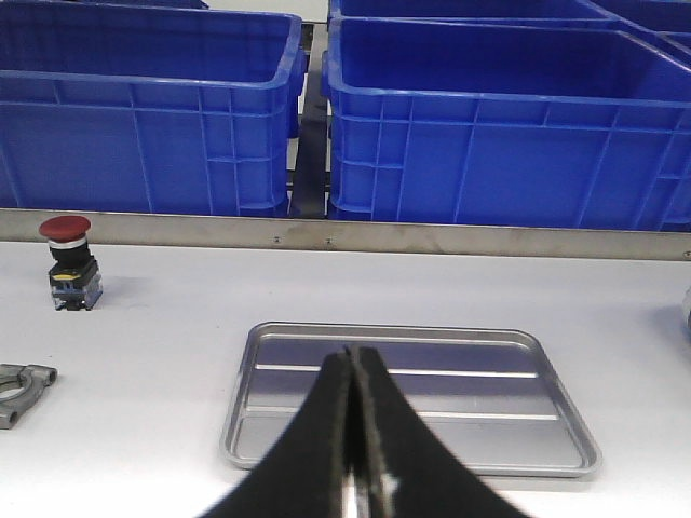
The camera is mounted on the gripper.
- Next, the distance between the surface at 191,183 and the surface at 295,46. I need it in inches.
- That's roughly 7.9 inches.
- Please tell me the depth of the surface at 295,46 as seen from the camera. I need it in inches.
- It's about 24.2 inches away.
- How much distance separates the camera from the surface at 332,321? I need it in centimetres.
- Approximately 46.9 centimetres.
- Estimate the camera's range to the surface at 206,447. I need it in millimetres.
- It's 338 millimetres away.
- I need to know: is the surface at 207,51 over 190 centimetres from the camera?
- Nope
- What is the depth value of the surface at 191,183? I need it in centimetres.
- Roughly 56.3 centimetres.
